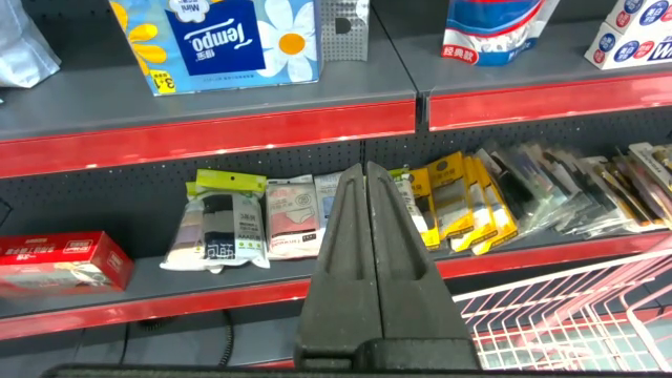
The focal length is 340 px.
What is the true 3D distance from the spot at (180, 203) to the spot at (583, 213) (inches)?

Estimated: 37.2 in.

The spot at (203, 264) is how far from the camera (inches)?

Depth: 27.5 in.

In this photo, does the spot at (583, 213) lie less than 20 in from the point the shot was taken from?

no

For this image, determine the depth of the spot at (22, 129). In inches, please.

I'd say 14.8 in.

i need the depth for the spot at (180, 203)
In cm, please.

Roughly 83.3 cm from the viewpoint.

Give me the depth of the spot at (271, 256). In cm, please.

It's about 73.5 cm away.

